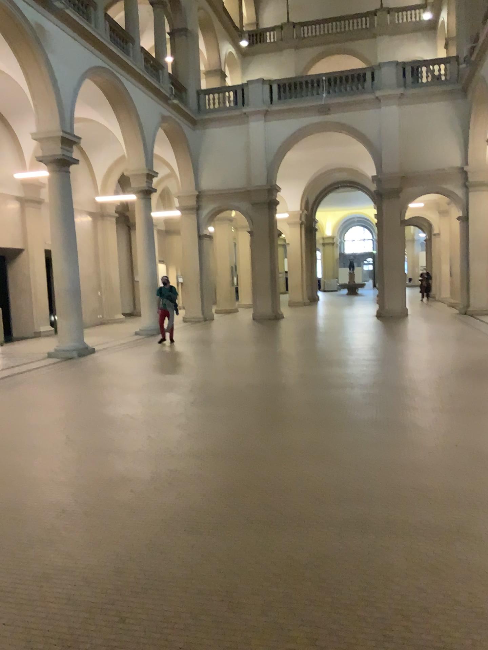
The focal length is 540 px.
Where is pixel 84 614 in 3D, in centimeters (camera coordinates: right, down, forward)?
(-74, 139, 253)

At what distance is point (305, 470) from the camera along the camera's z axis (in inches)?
167

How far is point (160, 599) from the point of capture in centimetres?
262

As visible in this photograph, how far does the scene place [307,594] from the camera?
8.54 ft

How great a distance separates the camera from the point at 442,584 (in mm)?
2645

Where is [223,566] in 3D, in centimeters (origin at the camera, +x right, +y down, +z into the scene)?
(-10, 132, 288)

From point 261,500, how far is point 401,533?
964mm

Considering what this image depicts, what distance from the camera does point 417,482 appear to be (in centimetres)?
389

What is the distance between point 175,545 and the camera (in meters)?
3.12

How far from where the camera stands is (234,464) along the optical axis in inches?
174

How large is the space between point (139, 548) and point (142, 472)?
125 cm

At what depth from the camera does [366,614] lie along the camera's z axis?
2.44 meters

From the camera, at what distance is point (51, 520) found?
11.6 feet

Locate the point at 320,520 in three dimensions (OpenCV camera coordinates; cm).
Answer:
(48, 126, 336)
